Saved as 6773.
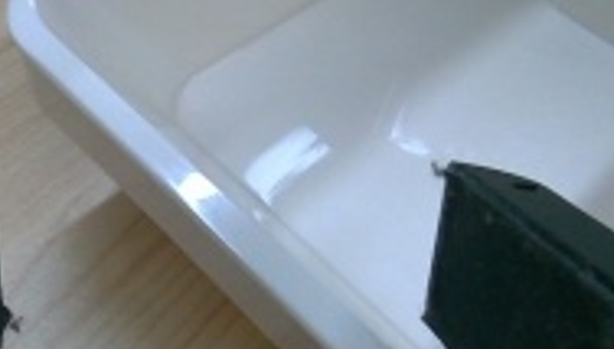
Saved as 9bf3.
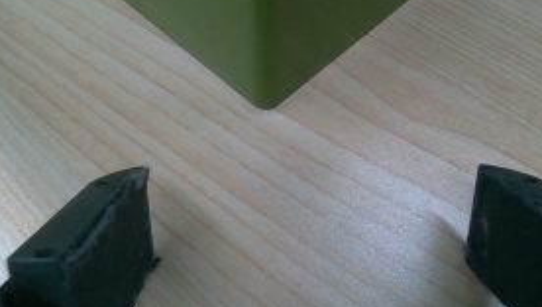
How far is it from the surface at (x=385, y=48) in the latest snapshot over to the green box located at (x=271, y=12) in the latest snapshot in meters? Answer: About 0.081 m.
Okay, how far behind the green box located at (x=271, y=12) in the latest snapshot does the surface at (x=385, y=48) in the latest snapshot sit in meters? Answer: About 0.065 m.
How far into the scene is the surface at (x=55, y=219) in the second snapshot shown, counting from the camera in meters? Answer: About 0.074 m.
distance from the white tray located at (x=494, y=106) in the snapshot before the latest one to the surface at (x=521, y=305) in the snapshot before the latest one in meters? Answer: About 0.125 m.
